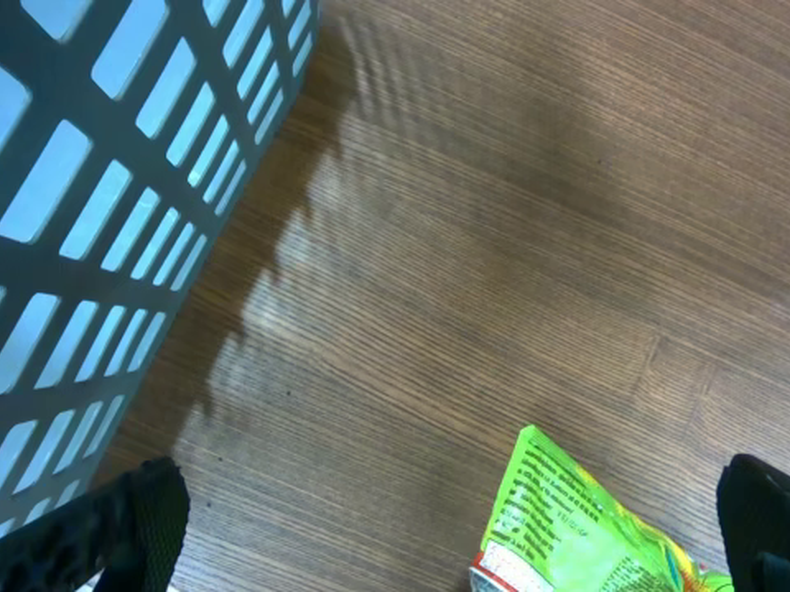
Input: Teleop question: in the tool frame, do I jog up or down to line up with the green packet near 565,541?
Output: down
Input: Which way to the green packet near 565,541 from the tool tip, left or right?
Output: right
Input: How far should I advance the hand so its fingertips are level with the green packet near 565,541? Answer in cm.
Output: 10.4
